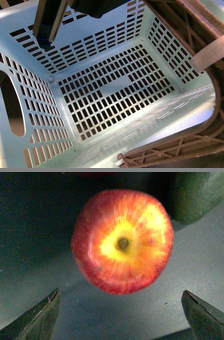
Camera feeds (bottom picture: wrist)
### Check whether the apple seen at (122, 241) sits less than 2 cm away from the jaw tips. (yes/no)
No.

